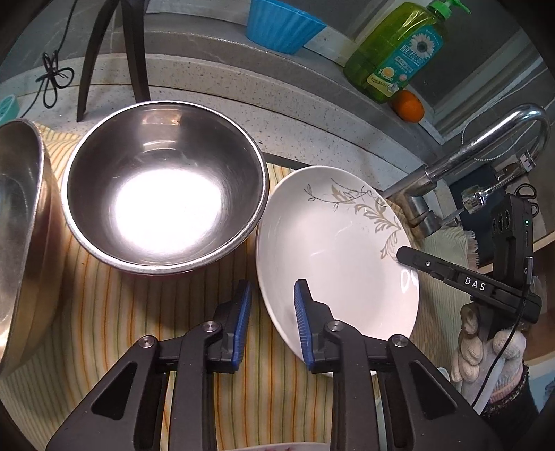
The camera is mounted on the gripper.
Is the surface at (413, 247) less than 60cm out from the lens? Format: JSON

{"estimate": true}

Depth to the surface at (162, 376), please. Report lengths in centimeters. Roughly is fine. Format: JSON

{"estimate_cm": 6}

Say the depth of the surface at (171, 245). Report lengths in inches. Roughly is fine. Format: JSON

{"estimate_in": 4}

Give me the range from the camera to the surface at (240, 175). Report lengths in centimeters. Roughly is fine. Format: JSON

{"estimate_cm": 12}

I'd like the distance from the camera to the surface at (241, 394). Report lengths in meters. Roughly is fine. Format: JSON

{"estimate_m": 0.11}

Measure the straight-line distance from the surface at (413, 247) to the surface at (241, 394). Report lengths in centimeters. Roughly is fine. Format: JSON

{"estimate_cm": 27}

